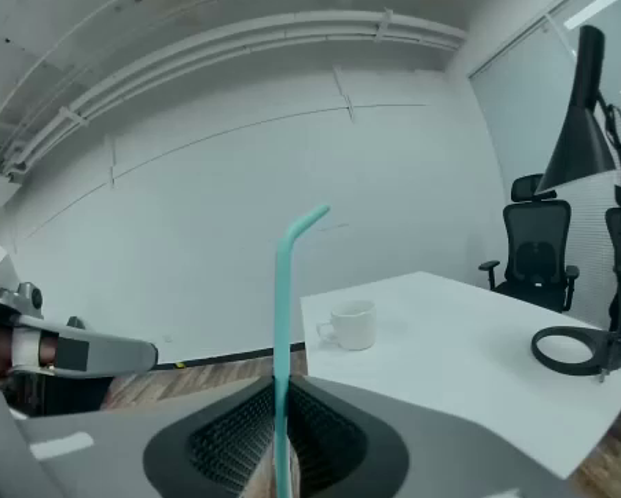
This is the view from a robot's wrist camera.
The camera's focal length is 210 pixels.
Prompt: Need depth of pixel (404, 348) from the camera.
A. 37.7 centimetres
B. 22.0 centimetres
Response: A.

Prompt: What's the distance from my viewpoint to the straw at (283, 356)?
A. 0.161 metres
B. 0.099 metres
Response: B.

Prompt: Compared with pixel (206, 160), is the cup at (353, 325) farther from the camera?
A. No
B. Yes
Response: A.

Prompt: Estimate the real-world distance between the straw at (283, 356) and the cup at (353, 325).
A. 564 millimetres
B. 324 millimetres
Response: B.

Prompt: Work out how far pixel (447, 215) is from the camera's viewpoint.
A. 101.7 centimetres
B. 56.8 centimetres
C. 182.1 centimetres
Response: C.

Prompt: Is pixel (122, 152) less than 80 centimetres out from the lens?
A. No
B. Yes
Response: A.

